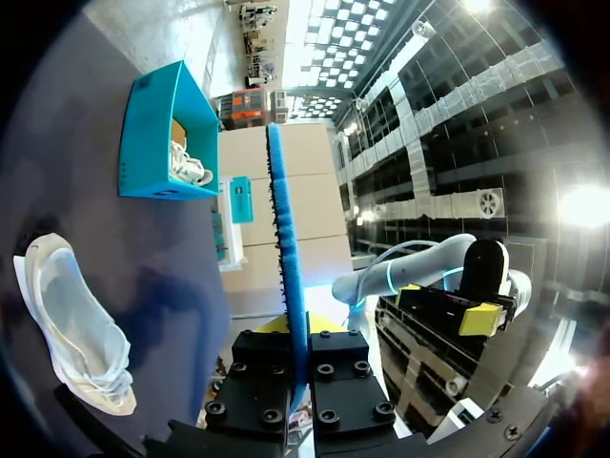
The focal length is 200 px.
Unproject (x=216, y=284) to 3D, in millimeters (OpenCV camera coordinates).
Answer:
(-419, 247, 897)

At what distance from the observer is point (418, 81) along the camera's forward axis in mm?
3044

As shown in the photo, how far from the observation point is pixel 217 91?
3300 mm

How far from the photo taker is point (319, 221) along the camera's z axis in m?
2.339

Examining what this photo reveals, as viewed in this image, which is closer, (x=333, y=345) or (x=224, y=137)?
(x=333, y=345)

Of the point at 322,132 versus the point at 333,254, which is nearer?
the point at 333,254

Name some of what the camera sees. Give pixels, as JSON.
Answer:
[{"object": "shoe", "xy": [76, 329]}, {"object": "insole", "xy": [284, 258]}]

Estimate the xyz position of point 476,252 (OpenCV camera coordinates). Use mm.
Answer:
(223, 24, 188)

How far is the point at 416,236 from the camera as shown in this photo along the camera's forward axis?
184.13 inches

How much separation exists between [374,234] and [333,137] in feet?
13.156

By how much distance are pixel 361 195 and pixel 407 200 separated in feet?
7.673

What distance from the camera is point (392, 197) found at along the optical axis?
5.305 metres

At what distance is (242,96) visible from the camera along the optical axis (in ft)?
10.954

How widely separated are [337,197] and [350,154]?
18.083 ft

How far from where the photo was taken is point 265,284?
7.204 feet

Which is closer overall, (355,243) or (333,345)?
(333,345)

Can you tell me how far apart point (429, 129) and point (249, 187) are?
397.8 cm

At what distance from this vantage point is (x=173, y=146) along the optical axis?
1.273ft
